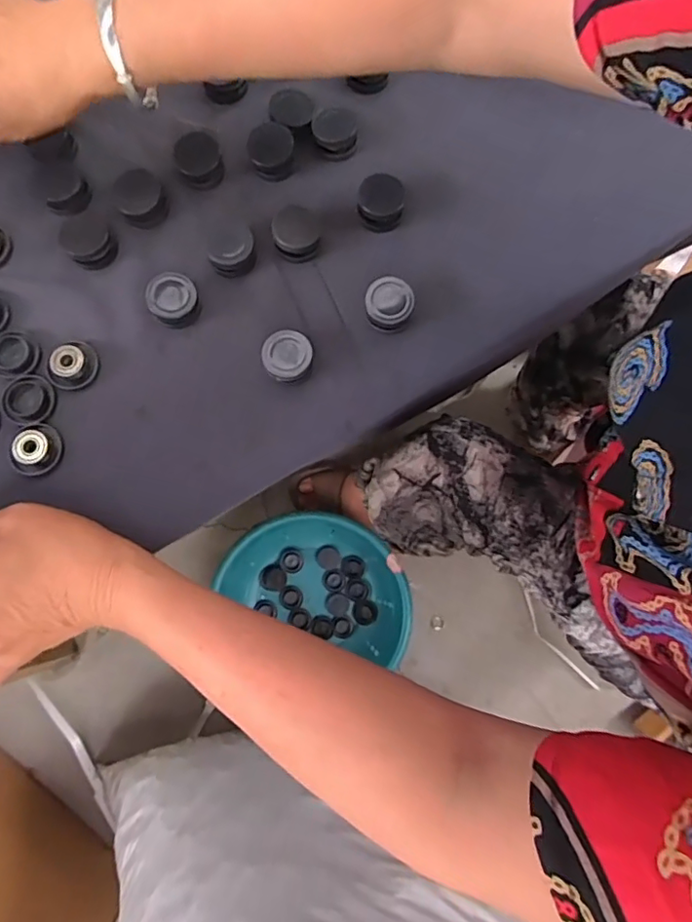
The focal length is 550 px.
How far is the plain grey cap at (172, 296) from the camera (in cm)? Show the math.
Endpoints: (172, 272), (172, 327)
True span ≈ 3.7 cm
Apparent span = 327 − 272 = 55 px
Distance from the camera = focal length × true span ÷ apparent span = 550 × 3.7 ÷ 55 = 37.0 cm
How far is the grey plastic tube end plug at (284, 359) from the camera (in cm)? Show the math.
Endpoints: (287, 329), (287, 383)
True span ≈ 3.6 cm
Apparent span = 383 − 329 = 54 px
Distance from the camera = focal length × true span ÷ apparent span = 550 × 3.6 ÷ 54 = 36.7 cm
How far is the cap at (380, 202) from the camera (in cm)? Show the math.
Endpoints: (380, 172), (380, 232)
True span ≈ 4.3 cm
Apparent span = 232 − 172 = 60 px
Distance from the camera = focal length × true span ÷ apparent span = 550 × 4.3 ÷ 60 = 39.4 cm
